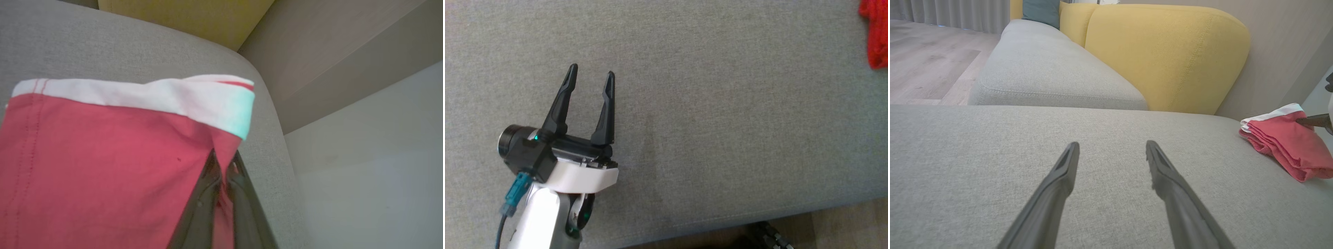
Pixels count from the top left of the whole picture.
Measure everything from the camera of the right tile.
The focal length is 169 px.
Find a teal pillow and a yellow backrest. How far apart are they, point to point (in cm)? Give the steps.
Teal pillow: pixel (1040, 12), depth ≈ 211.2 cm
Yellow backrest: pixel (1167, 52), depth ≈ 61.8 cm
Gap across the image ≈ 166.1 cm
Depth gap = 211.2 - 61.8 = 149.4 cm
Total distance = sqrt(gap across the image^2 + depth gap^2) = sqrt(166.1^2 + 149.4^2) = 223.4 cm
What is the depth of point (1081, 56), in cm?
84.1
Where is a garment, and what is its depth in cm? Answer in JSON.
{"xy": [1288, 145], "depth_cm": 32.5}
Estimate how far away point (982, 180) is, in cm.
15.2
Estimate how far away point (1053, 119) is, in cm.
28.0
